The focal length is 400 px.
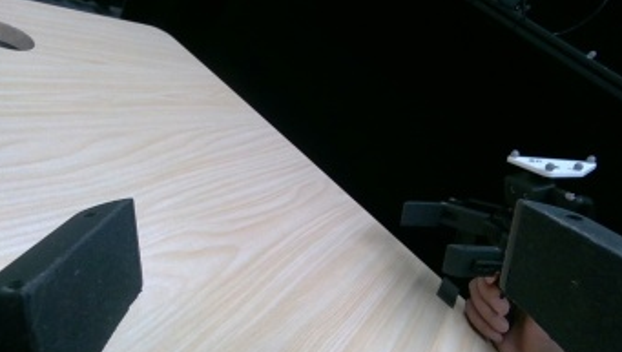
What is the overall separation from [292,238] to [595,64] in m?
0.94

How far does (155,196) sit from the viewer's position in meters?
0.28

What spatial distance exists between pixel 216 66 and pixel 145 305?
4.864ft

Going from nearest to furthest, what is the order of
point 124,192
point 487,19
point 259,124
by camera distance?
point 124,192 < point 259,124 < point 487,19

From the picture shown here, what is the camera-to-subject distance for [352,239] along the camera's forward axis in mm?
396

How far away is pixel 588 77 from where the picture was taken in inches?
37.30

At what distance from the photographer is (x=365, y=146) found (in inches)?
50.26

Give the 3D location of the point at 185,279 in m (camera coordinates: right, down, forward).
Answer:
(-0.078, 0.064, 0.237)

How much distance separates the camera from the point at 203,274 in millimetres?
250

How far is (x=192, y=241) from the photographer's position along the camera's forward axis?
26.8 cm

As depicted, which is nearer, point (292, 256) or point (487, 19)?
point (292, 256)

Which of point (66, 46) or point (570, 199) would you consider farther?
point (66, 46)

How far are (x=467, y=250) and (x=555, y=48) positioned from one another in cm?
88.7

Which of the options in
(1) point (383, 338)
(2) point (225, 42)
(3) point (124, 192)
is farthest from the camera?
(2) point (225, 42)

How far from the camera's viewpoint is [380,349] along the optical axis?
29.0 cm

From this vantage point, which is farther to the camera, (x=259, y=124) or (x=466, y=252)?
(x=259, y=124)

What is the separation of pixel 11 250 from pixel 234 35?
4.734 feet

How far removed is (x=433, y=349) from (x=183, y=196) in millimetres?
239

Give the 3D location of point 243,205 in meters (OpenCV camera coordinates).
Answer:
(-0.059, 0.025, 0.338)

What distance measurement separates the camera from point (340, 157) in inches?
52.23

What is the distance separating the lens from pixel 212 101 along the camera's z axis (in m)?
0.47

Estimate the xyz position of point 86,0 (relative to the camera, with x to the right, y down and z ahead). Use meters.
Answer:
(-1.330, -1.037, 2.278)

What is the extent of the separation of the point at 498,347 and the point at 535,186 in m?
0.16
